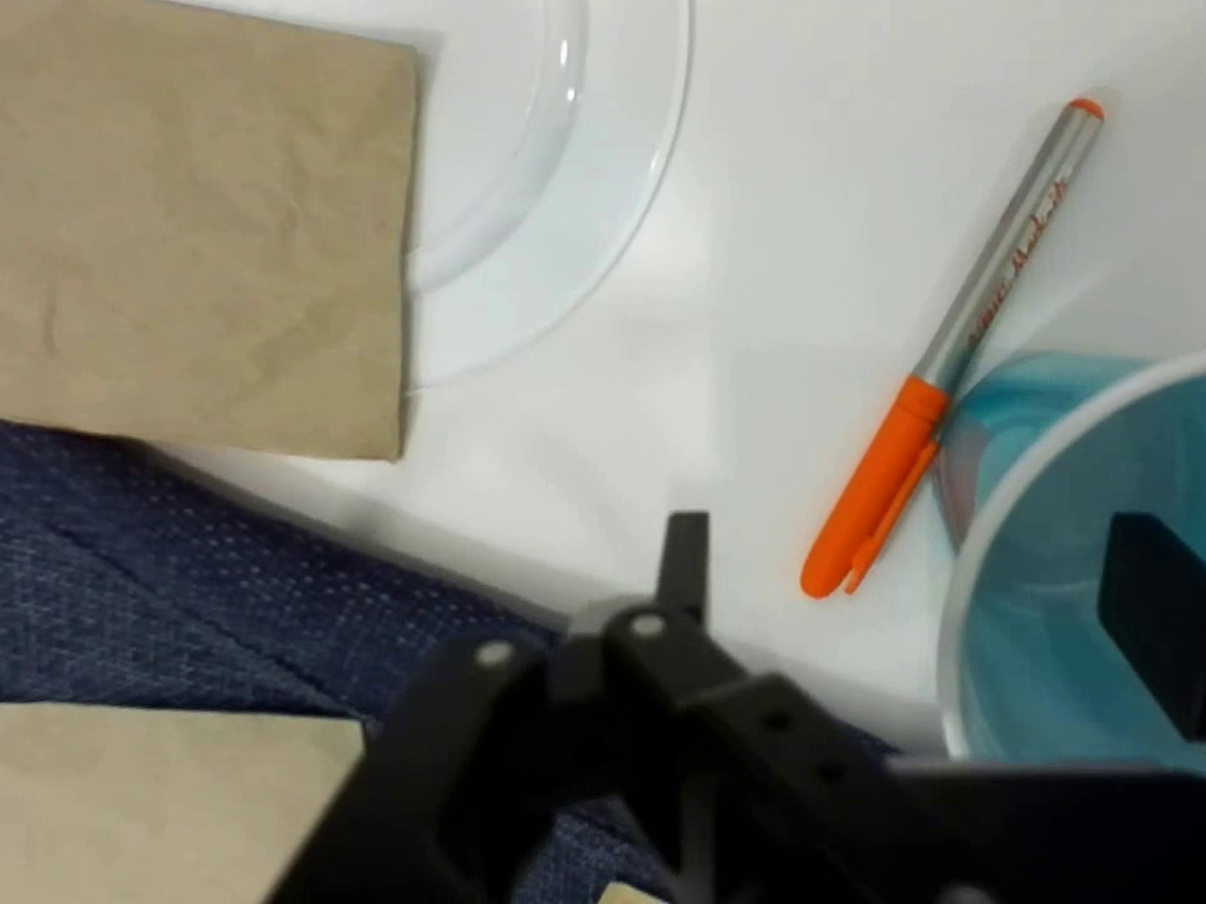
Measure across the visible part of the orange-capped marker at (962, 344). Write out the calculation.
Physical size ≈ 14.1 cm
Edges: (818, 597), (1099, 106)
Size in the image = √((1099 - 818)² + (597 - 106)²) = 566 px
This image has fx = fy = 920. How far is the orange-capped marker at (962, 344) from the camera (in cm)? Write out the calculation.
Depth = focal length · physical size / size in the image = 920 · 14.1 / 566 = 22.9 cm
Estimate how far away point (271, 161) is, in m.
0.225
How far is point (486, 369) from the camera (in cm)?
24.3
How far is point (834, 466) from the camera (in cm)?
24.7
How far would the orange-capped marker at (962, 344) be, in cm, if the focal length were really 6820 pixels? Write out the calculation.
Depth = focal length · physical size / size in the image = 6820 · 14.1 / 566 = 169.9 cm
